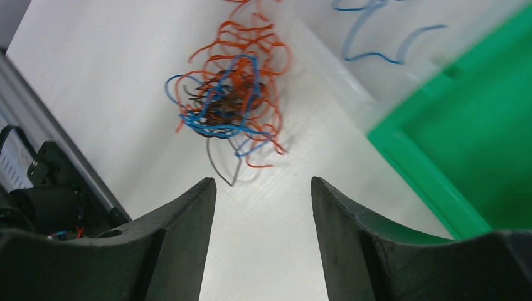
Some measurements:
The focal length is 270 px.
Tell me the distance between the camera and the adjoining green plastic bin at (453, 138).
213 mm
Determine if the adjoining green plastic bin is positioned left of the end effector.
no
